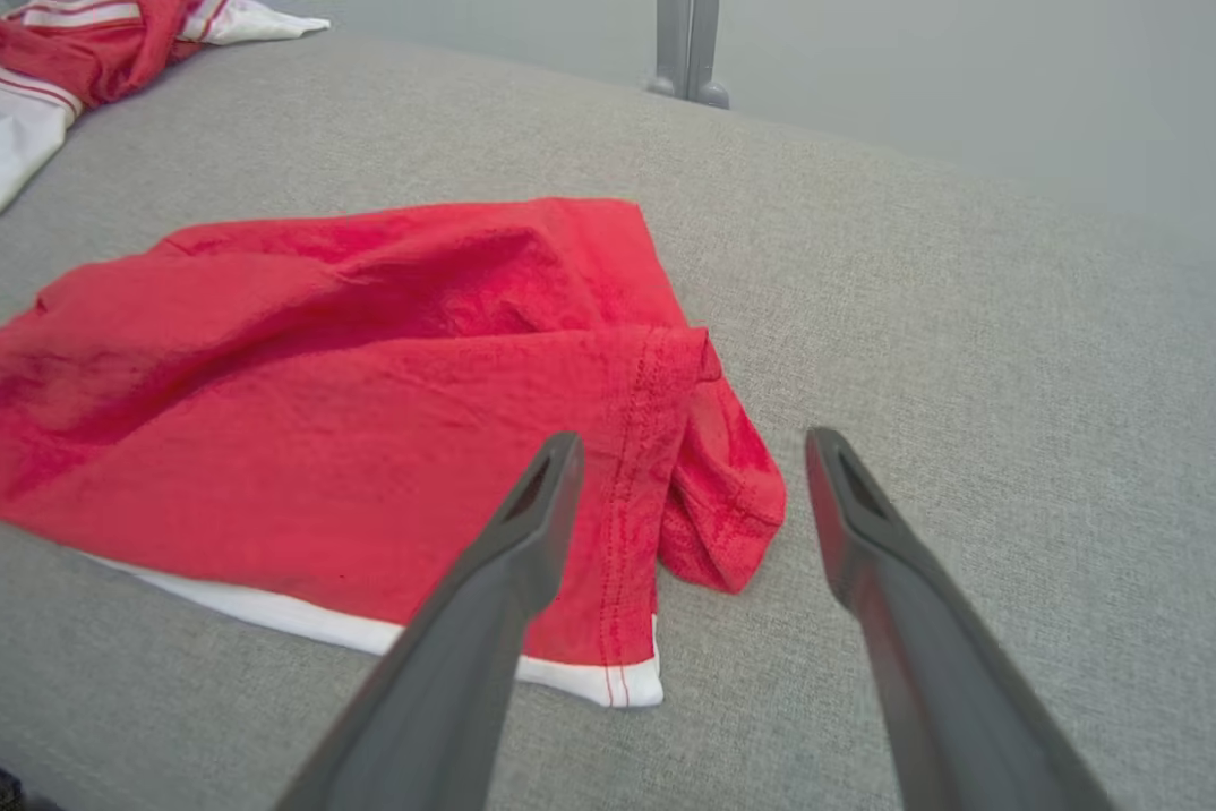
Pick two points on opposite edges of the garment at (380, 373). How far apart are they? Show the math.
Physical size ~ 16.9 cm
Edges: (320, 637), (419, 208)
Size in pixels = sqrt((419 - 320)**2 + (637 - 208)**2) = 440 px
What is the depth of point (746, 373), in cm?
25.4
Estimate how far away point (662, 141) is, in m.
0.370
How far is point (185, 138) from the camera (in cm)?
34.0
